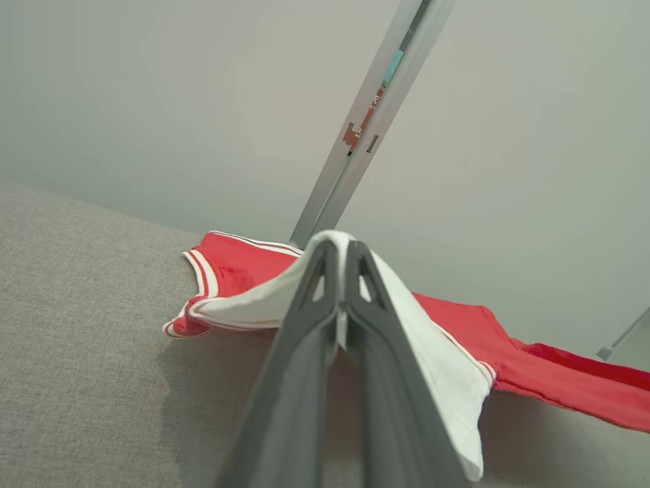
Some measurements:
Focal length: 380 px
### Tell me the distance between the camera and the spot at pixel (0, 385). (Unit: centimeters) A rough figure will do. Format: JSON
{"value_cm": 20}

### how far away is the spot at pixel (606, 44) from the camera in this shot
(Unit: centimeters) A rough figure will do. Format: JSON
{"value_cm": 66}

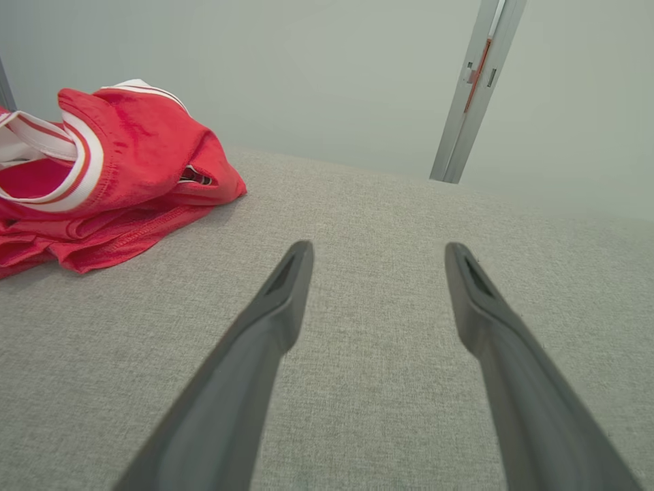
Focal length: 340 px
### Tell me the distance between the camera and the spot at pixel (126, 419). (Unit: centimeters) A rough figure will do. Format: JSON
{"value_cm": 19}

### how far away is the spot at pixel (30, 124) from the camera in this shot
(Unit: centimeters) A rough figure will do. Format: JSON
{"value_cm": 24}

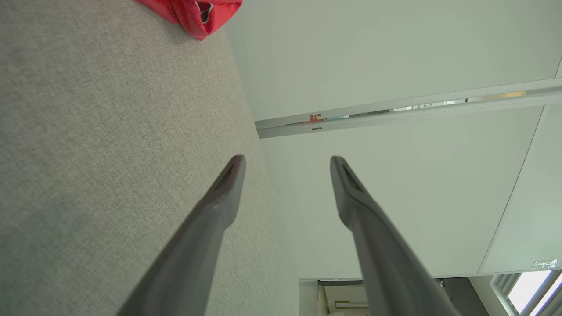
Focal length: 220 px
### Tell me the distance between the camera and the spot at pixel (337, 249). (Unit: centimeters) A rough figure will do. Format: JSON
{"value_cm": 107}

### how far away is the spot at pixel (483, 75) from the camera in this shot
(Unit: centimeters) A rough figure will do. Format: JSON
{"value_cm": 62}

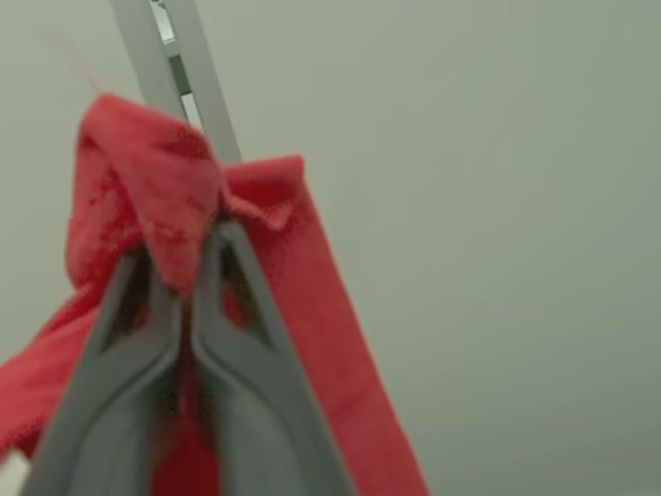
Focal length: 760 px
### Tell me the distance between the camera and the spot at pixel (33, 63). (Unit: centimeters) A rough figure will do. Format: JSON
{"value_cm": 77}

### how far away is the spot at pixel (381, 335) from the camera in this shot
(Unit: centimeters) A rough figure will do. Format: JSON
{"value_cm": 85}

